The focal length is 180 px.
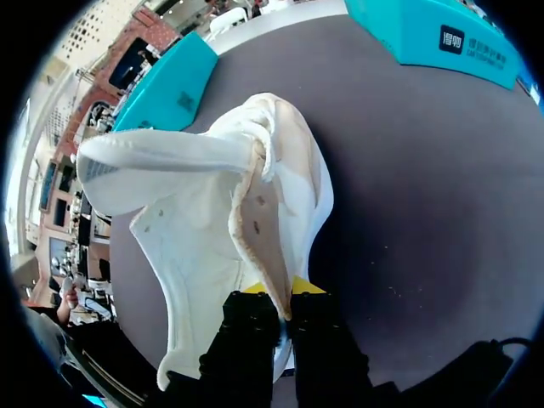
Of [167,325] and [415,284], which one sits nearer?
[415,284]

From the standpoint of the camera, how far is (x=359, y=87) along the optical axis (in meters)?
0.190

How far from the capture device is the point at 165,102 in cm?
24.1

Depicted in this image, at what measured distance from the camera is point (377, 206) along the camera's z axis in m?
0.159

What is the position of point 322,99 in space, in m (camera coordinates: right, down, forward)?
(0.052, -0.150, 0.207)

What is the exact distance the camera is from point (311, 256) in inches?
6.88

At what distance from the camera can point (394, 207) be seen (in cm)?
15.2

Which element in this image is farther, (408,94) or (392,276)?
(408,94)

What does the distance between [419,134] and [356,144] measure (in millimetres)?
83

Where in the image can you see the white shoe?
(212, 212)

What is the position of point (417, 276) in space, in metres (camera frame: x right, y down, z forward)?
(0.129, 0.066, 0.129)

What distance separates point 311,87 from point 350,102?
68 mm

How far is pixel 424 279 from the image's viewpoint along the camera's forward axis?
0.409 ft

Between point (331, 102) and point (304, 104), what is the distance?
0.037 meters

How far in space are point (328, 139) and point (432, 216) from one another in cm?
14.3

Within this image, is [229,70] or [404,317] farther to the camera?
[229,70]

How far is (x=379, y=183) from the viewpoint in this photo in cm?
16.2

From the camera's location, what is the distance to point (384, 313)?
0.134m
